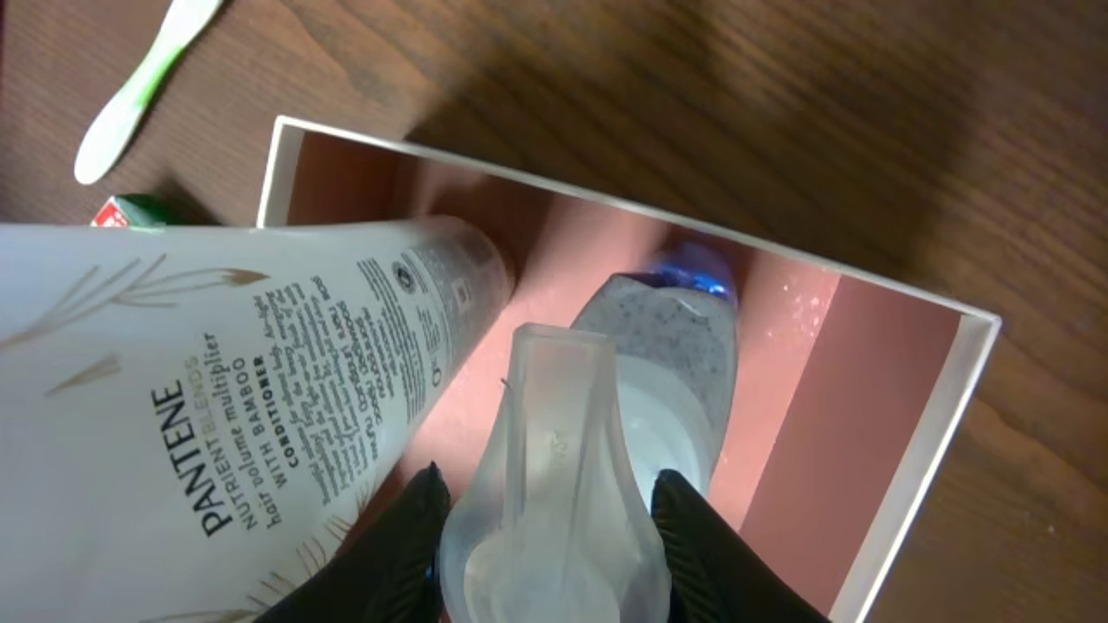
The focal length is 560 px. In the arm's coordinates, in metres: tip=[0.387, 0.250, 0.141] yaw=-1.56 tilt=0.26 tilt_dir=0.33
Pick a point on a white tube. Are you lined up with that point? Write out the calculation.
White tube: pixel (232, 360)
Spot straight below the gripper: (547, 515)
Error right in the picture ≈ -0.047 m
Error up in the picture ≈ 0.028 m
Picture right, in the arm's axes = (cos(yaw), sin(yaw)) = (cos(-1.56), sin(-1.56)) = (0.011, -1.000)
Picture up, in the arm's axes = (-sin(yaw), cos(yaw)) = (1.000, 0.011)
Move = error right · picture right + error up · picture up = -0.047 · (0.011, -1.000) + 0.028 · (1.000, 0.011) = (0.027, 0.047) m
Target = tip + move = (0.387, 0.250) + (0.027, 0.047) = (0.414, 0.297) m
Length of the move = √(0.027² + 0.047²) = 0.054 m
Lined up (within 0.02 m)? 0.054 ≥ 0.02, so no
